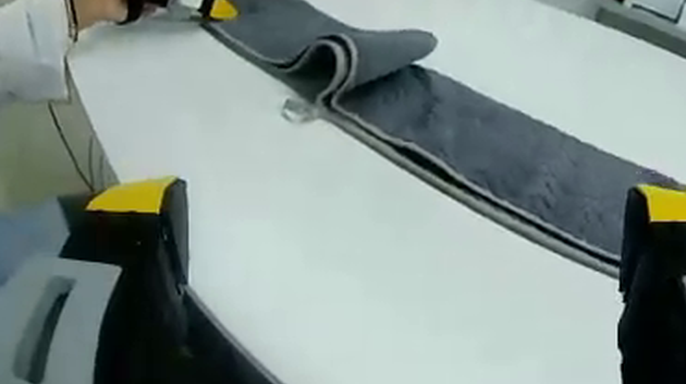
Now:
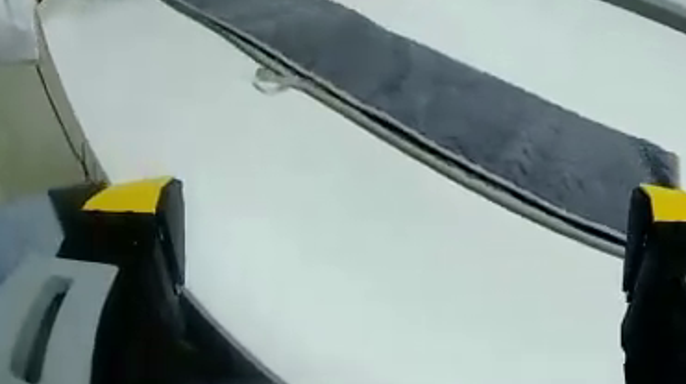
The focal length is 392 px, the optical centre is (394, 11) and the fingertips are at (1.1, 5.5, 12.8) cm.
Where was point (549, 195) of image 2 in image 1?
[571, 229]
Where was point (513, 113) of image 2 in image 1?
[534, 146]
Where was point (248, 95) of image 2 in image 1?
[277, 124]
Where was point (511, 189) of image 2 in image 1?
[534, 221]
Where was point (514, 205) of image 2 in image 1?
[536, 237]
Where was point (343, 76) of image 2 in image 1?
[369, 107]
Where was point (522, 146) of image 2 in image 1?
[545, 181]
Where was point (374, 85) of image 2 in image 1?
[400, 117]
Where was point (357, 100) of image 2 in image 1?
[385, 133]
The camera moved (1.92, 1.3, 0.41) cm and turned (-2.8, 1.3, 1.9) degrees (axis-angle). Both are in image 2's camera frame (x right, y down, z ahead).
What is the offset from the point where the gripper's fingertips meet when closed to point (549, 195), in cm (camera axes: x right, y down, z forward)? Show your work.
Same point in image 1: (571, 229)
Lens distortion: too large to triangulate
Depth by eye ~ 26.1 cm
Right of the camera ~ 12.0 cm
Down from the camera ~ 14.3 cm
From the fingertips = (right, down, depth) - fingertips = (12.0, 14.3, 26.1) - (1.1, 5.5, 12.8) = (10.9, 8.8, 13.3) cm
If I closed now, would that point be between the fingertips? no
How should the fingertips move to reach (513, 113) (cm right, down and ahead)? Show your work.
Same point in image 1: (534, 146)
Lens distortion: too large to triangulate
Depth by eye ~ 37.0 cm
Right of the camera ~ 11.9 cm
Down from the camera ~ 10.3 cm
From the fingertips = (right, down, depth) - fingertips = (11.9, 10.3, 37.0) - (1.1, 5.5, 12.8) = (10.8, 4.8, 24.2) cm
If I closed now, would that point be between the fingertips? no
